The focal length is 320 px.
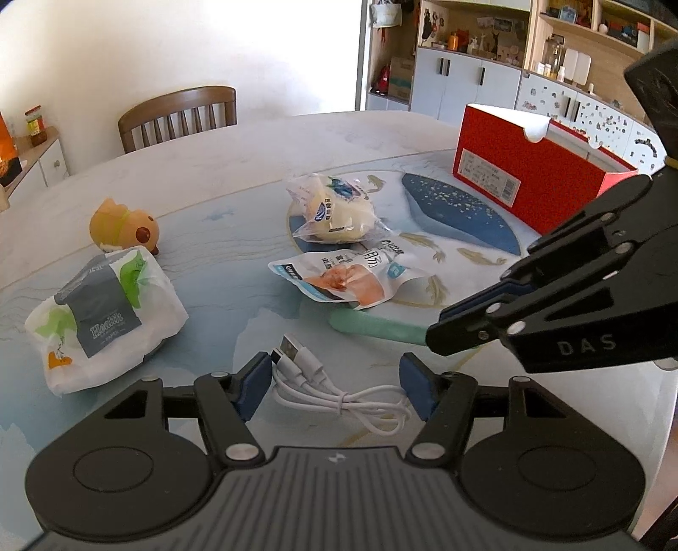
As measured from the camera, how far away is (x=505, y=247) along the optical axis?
0.29 meters

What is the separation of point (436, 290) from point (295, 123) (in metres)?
0.49

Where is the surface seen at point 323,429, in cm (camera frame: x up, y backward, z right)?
(-7.6, -14.9, -0.7)

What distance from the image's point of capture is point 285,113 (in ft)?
3.94

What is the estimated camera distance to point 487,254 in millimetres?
275

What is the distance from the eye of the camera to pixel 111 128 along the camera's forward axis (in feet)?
2.70

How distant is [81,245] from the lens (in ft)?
0.85

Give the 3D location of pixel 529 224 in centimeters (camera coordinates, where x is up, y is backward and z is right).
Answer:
(6.8, -32.6, 23.1)

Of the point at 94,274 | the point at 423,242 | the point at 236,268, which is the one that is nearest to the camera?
the point at 94,274

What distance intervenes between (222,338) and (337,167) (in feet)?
0.96

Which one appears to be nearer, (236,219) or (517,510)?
(517,510)

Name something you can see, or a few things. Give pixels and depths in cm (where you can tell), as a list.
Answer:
- red box [538,178]: 29.1 cm
- white USB cable [332,390]

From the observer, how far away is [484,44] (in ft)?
5.97

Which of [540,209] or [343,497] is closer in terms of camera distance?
[343,497]

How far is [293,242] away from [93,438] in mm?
233

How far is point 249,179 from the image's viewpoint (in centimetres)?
36.6

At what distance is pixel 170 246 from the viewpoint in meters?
0.26

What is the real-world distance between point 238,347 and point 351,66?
1444 millimetres
